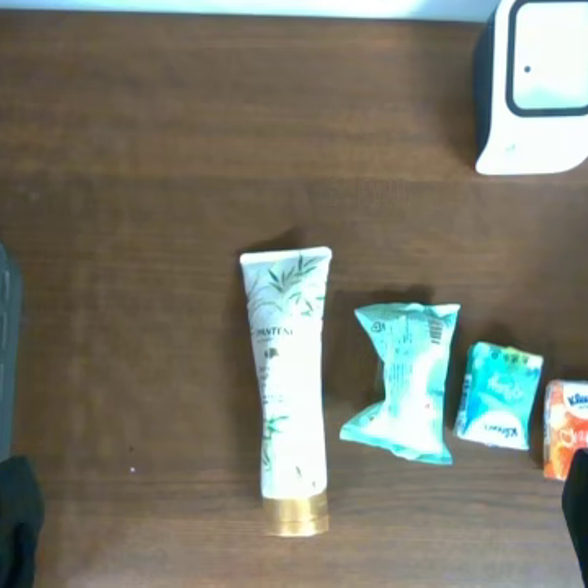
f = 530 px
[request] Is the gold cap near column 296, row 516 on the right-hand or left-hand side of the teal crumpled pouch in this picture?
[reply] left
[request] which direction does the small teal-and-white sachet need to be dragged to reach the teal crumpled pouch, right or left?
[reply] left
[request] Direction check: does moving the teal crumpled pouch to the orange-and-white tissue pack mean going left or right in the image?
[reply] right
[request] Is the small teal-and-white sachet too wide to go between the gripper's fingers at their full opening of 5 inches? Reply YES or NO.
[reply] NO
[request] To get to the small teal-and-white sachet, does the gold cap near column 296, row 516 need to travel up or down in the frame?
[reply] up
